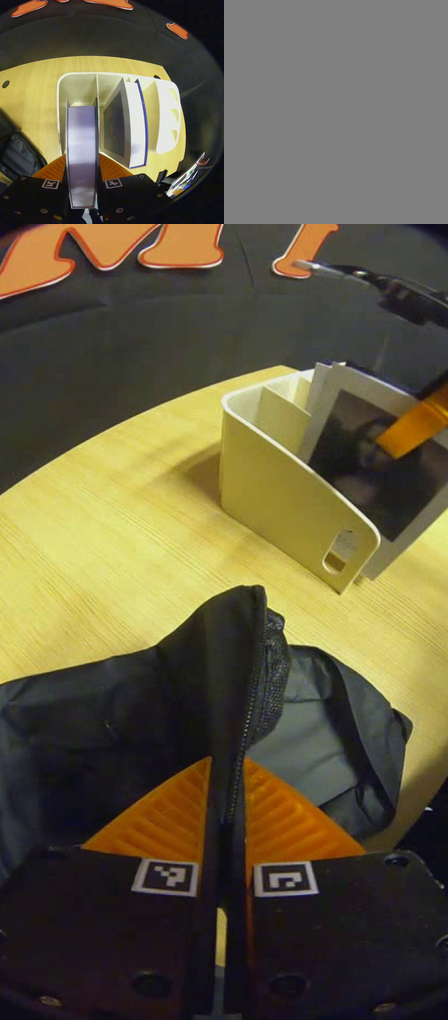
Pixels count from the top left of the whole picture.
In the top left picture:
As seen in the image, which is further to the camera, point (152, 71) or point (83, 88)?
point (152, 71)

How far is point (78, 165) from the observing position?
0.299ft

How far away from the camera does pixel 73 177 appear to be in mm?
84

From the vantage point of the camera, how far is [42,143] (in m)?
0.28

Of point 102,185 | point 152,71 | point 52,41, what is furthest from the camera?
point 152,71

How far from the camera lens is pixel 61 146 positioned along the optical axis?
0.606ft

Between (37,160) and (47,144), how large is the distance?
85mm

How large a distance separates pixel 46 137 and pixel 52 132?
0.112 feet

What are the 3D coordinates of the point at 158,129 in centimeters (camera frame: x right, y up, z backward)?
(13.1, -5.0, -25.2)

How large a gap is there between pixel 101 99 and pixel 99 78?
131mm

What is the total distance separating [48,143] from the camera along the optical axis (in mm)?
287

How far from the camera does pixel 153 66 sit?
559 millimetres

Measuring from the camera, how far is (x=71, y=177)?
0.08 metres

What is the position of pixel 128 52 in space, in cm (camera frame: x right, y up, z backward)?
(11.0, 33.2, -42.0)

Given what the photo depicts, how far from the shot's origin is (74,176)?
0.09 meters

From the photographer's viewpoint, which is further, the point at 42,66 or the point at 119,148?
the point at 42,66

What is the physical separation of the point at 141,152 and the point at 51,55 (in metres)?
0.56
